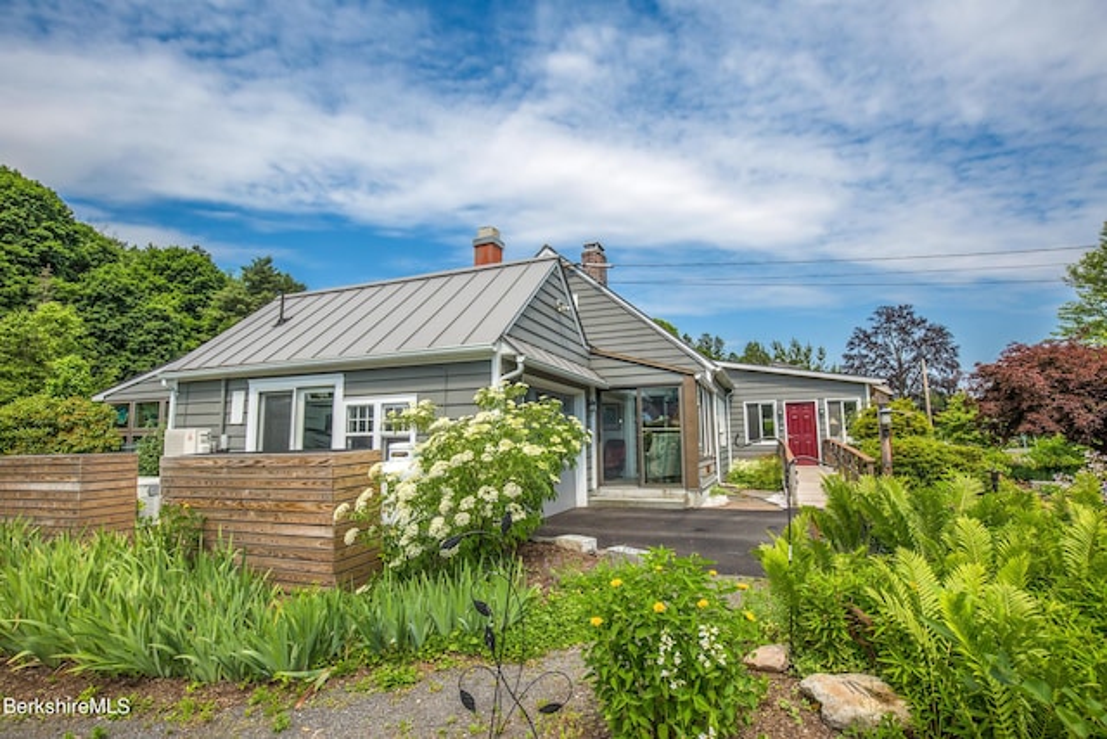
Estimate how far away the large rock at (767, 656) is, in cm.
313.7
